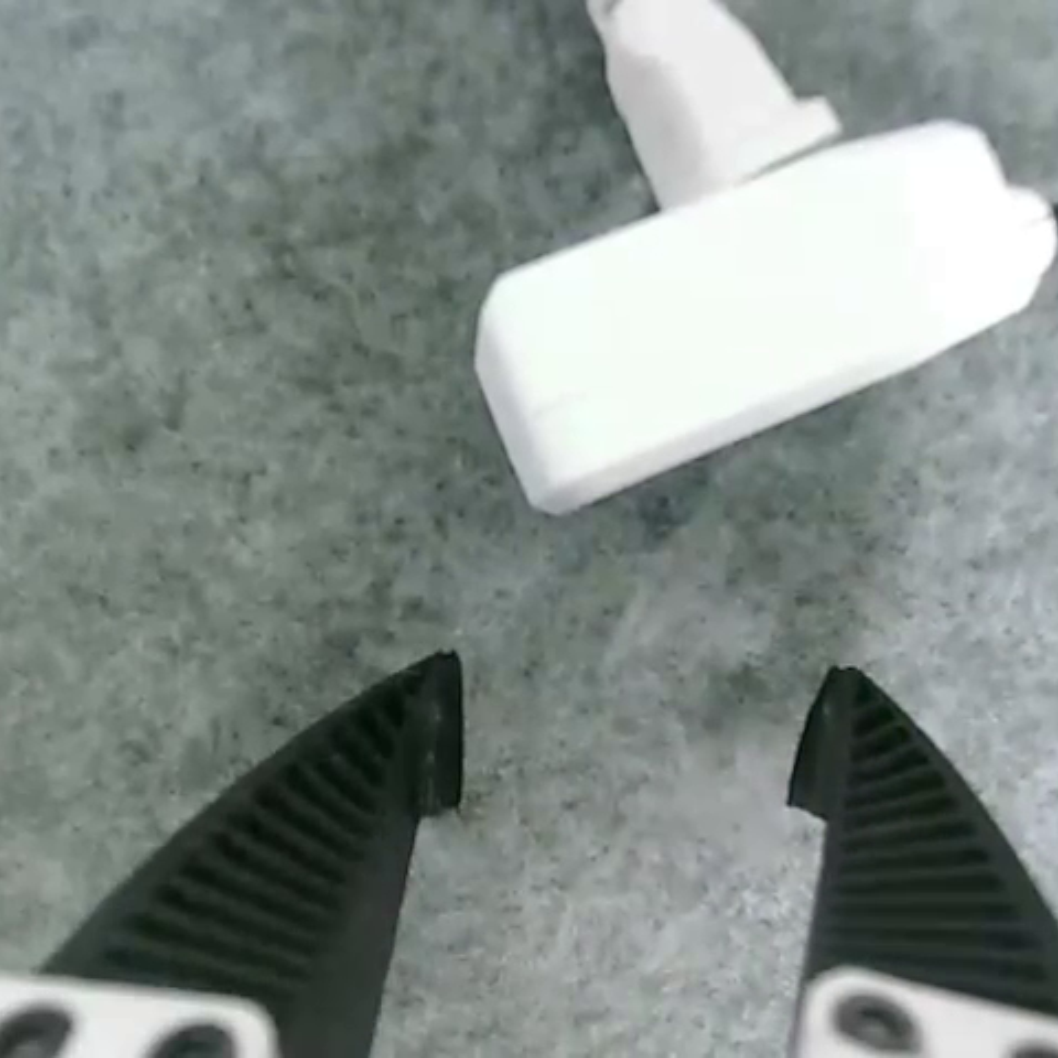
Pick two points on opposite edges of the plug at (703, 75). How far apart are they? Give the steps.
True span ≈ 1.7 cm
Edge pixels: (618, 112), (764, 49)
Span in the image = √((764 − 618)² + (112 − 49)²) = 159 px
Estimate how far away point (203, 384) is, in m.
0.12
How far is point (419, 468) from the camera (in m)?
0.12
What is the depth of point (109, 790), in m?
0.13
